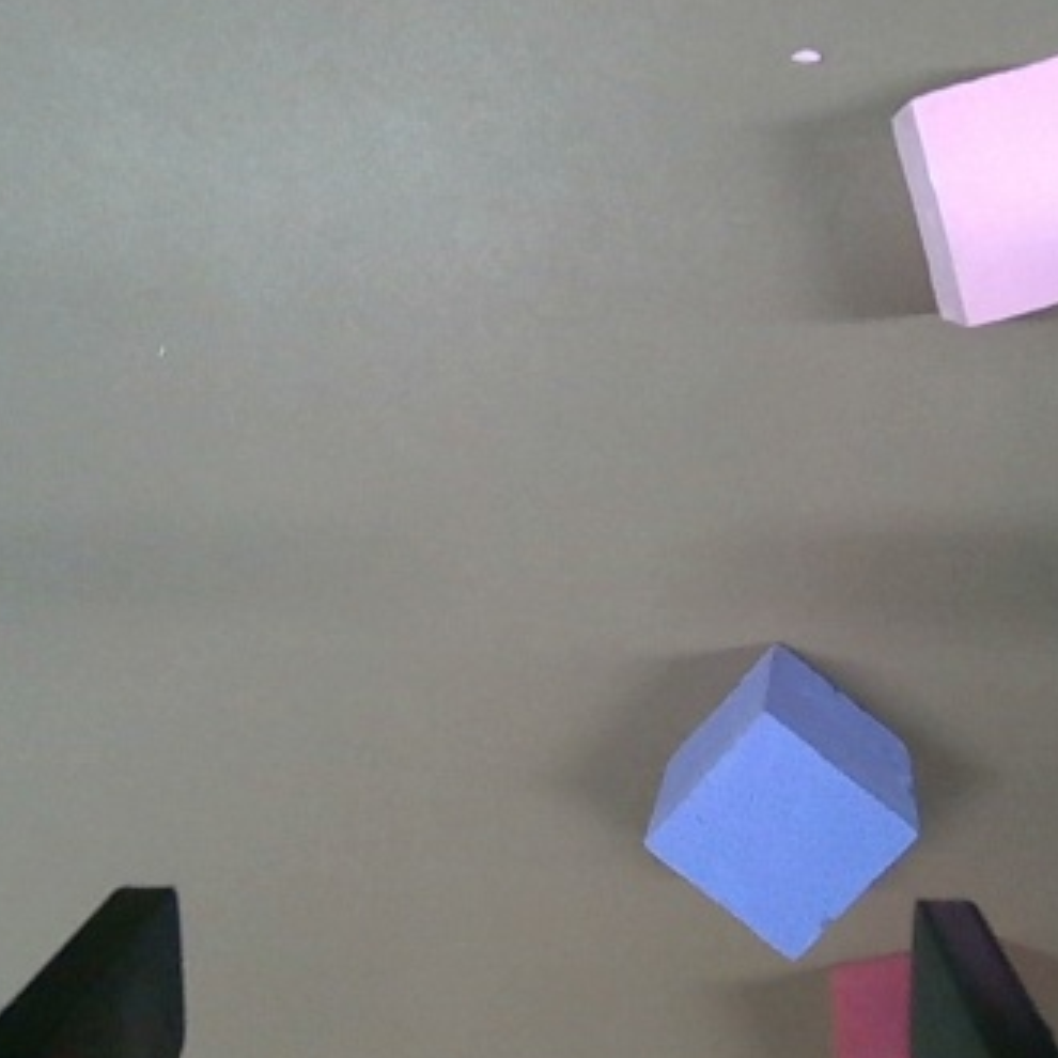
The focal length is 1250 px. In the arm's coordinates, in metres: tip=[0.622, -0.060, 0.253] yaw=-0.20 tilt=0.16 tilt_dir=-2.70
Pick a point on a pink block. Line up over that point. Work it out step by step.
Pink block: pixel (867, 992)
Where the gripper would land: (694, 539)
Gap right in the image ≈ 0.060 m
Gap up in the image ≈ -0.155 m
Image right, in the arm's axes = (cos(yaw), sin(yaw)) = (cos(-0.20), sin(-0.20)) = (0.980, -0.199)
Image up, in the arm's axes = (-sin(yaw), cos(yaw)) = (0.199, 0.980)
Move = gap right × image right + gap up × image up = 0.060 × (0.980, -0.199) + (-0.155) × (0.199, 0.980) = (0.028, -0.164) m
New position = tip + move = (0.622, -0.060) + (0.028, -0.164) = (0.650, -0.224) m
Length of the move = √(0.028² + (-0.164)²) = 0.166 m
Already lined up (within 0.02 m)? 0.166 ≥ 0.02, so no
